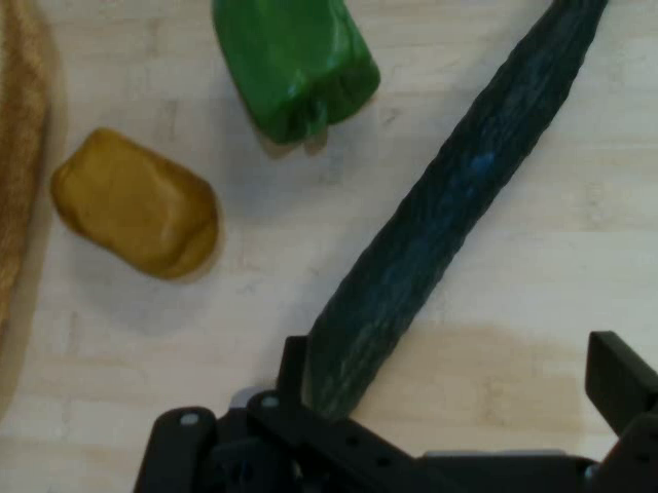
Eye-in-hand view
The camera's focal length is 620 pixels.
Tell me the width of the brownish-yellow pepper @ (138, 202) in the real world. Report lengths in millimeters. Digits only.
55
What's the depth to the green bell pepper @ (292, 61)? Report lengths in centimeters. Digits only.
28.1
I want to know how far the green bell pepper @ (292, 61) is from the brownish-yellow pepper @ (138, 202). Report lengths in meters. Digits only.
0.103
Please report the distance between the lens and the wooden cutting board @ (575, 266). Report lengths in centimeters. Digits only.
31.4
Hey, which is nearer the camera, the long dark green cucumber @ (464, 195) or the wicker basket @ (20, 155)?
long dark green cucumber
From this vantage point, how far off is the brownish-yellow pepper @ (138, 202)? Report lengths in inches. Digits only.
12.1
